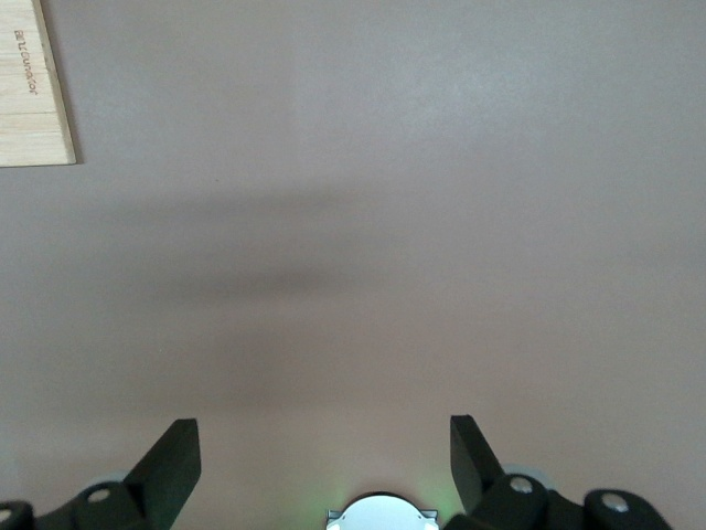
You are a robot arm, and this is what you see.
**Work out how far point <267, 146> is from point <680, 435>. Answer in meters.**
0.743

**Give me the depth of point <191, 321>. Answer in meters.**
0.629

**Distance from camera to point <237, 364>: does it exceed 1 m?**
no

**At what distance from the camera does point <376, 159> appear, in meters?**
0.549

